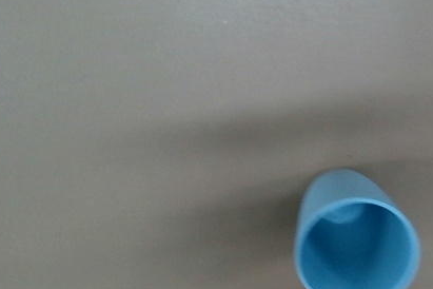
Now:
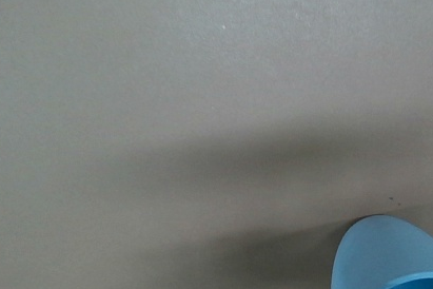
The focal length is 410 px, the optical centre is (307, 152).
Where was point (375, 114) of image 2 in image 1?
[339, 91]
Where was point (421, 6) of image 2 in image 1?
[376, 10]
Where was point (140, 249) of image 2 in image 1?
[157, 191]
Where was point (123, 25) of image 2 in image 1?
[147, 18]
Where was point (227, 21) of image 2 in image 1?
[227, 17]
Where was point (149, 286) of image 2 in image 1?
[162, 220]
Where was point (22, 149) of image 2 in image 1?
[67, 111]
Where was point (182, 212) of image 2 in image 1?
[190, 163]
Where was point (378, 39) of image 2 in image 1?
[343, 34]
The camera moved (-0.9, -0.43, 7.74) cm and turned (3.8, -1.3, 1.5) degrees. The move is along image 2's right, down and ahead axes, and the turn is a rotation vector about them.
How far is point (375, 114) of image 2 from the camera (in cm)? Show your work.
Match in image 1: (339, 91)
Lens distortion: small
Without the rotation = (339, 91) rotated by (-3.8, 1.3, -1.5) degrees = (347, 118)
Parallax in x = 347 − 375 = -28 px
Pixels from centre = 347 − 307 = 40 px
Depth = (focal length × move right − pixels from centre × move ahead) ÷ parallax = (410 × (-0.9) − 40 × 7.74) ÷ (-28) = (-369 − 309.6) ÷ (-28) = -678.6 ÷ (-28) = 24.2 cm
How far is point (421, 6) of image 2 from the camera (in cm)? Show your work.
Match in image 1: (376, 10)
Lens distortion: small
Without the rotation = (376, 10) rotated by (-3.8, 1.3, -1.5) degrees = (381, 37)
Parallax in x = 381 − 421 = -40 px
Pixels from centre = 381 − 307 = 74 px
Depth = (focal length × move right − pixels from centre × move ahead) ÷ parallax = (410 × (-0.9) − 74 × 7.74) ÷ (-40) = (-369 − 572.76) ÷ (-40) = -941.76 ÷ (-40) = 23.5 cm
